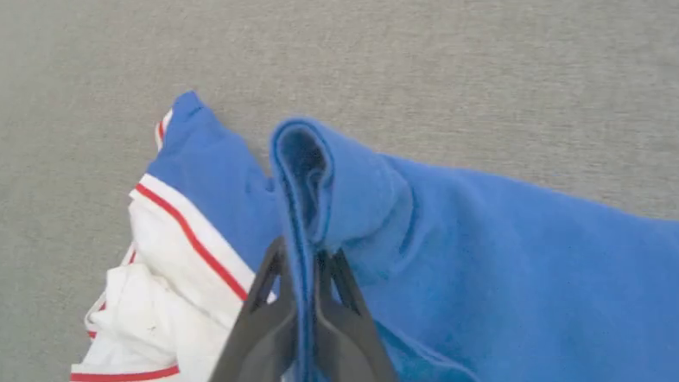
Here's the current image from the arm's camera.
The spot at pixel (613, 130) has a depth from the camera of 201 mm.
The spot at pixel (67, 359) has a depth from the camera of 245 mm.
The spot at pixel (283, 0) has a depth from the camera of 294 mm.
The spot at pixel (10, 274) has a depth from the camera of 280 mm.
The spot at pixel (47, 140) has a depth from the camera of 312 mm.
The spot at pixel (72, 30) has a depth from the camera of 363 mm.
